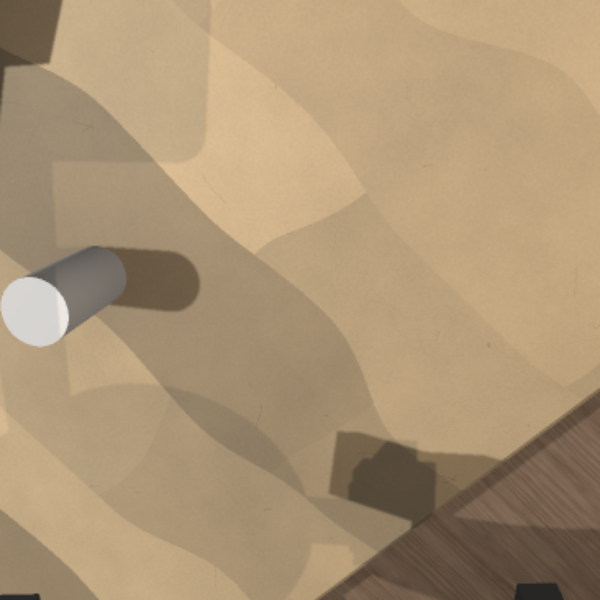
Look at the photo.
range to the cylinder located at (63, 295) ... 161 mm.
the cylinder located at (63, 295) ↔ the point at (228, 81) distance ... 72 mm.
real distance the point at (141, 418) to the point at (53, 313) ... 60 mm.
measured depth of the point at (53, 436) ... 218 mm.
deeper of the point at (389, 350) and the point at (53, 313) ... The point at (389, 350).
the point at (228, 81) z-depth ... 177 mm.
